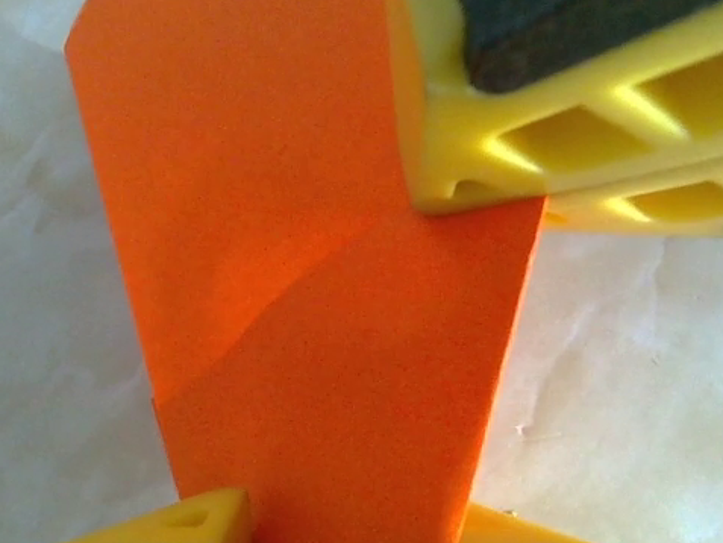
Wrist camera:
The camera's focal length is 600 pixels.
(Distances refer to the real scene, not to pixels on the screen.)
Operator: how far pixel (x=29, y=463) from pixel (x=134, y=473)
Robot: 25 mm
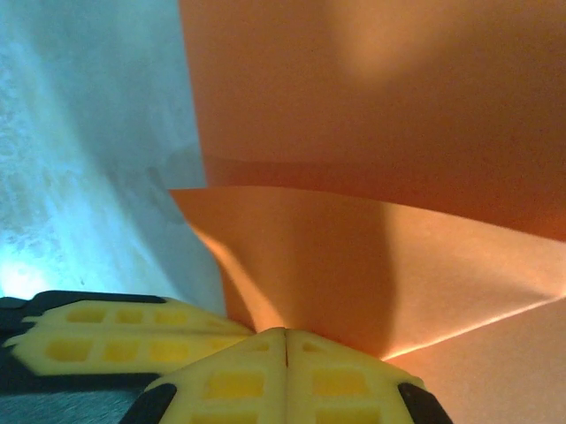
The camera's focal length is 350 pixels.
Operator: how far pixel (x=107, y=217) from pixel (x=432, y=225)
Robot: 153 mm
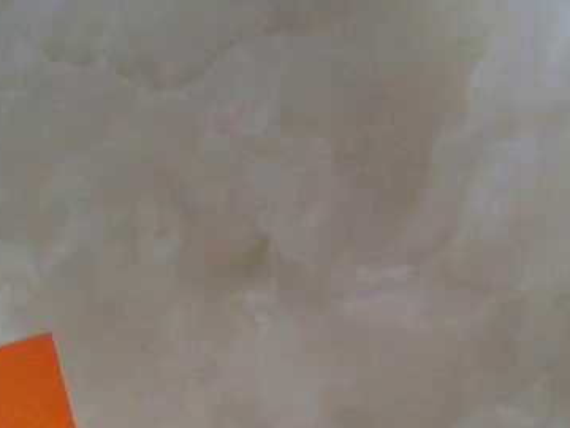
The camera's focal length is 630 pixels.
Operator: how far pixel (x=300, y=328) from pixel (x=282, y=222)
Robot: 26 mm
